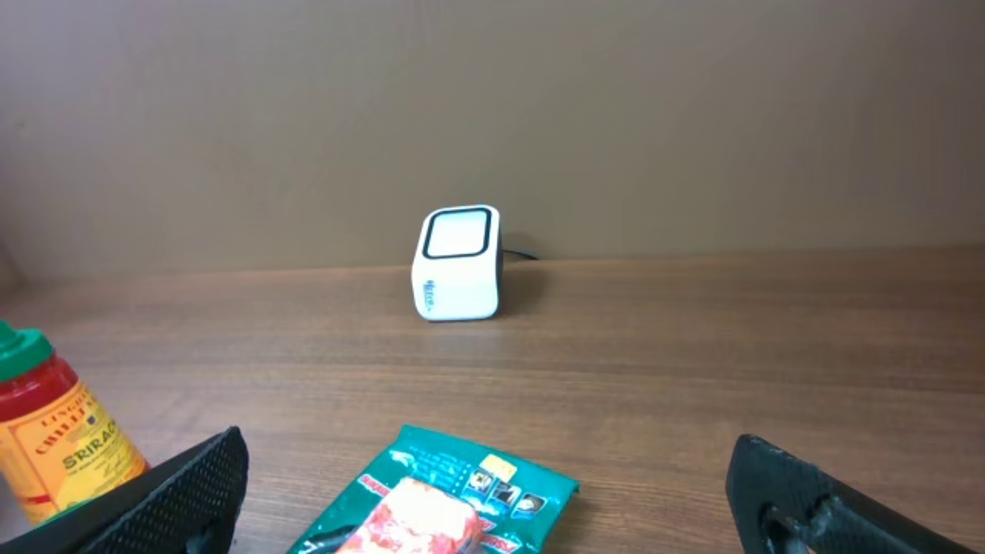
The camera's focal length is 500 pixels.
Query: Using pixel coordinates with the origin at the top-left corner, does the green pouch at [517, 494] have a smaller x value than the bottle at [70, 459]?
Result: No.
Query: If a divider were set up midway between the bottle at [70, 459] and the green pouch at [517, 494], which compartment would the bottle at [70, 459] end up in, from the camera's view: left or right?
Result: Left.
